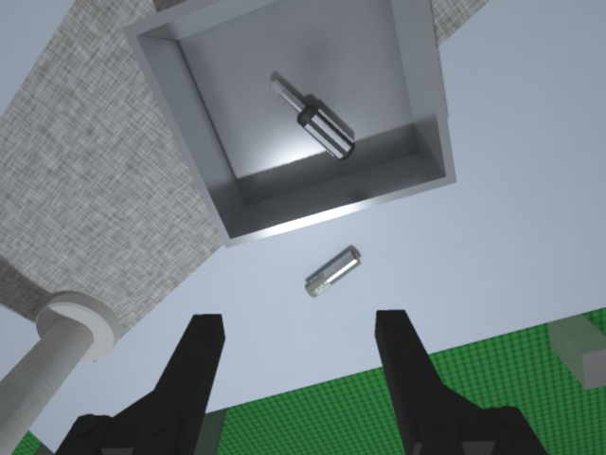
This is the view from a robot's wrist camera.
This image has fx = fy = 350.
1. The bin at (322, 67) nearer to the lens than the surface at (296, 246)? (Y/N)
Y.
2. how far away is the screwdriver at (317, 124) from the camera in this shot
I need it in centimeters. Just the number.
29.8
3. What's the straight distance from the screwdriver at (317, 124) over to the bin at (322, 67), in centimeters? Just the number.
4.8
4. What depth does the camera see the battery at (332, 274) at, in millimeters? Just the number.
371
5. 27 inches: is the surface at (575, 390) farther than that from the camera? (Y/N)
Y.
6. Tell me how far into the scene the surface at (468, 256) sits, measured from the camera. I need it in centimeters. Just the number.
37.7
